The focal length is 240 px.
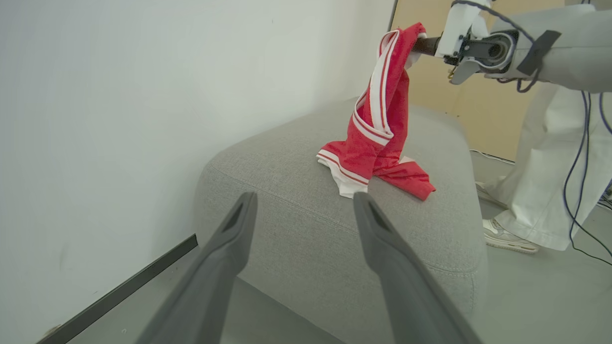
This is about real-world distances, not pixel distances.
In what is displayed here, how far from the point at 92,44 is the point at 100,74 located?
0.140ft

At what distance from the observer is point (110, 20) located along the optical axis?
0.337 m

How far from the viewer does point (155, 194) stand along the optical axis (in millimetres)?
522

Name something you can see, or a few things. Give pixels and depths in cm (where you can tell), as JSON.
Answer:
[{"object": "red garment", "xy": [385, 142]}, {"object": "seat", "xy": [291, 201], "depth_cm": 39.9}]

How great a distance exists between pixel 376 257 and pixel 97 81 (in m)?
0.467

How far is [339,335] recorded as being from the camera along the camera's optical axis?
1.305 ft

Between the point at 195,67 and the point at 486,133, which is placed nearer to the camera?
the point at 195,67

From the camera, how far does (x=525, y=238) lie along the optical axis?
2.512 ft

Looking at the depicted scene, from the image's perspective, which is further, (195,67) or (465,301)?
(195,67)

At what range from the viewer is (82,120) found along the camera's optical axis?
357mm

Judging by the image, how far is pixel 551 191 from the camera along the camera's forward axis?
680mm

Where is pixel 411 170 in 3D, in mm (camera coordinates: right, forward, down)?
(179, 403, -3)

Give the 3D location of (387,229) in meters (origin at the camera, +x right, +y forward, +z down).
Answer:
(0.028, 0.083, 0.020)

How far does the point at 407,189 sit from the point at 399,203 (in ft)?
0.108

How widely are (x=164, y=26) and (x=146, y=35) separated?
36 millimetres

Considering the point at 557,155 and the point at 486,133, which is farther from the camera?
the point at 486,133

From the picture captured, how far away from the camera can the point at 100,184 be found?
0.415m

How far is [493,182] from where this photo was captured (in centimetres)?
96.0
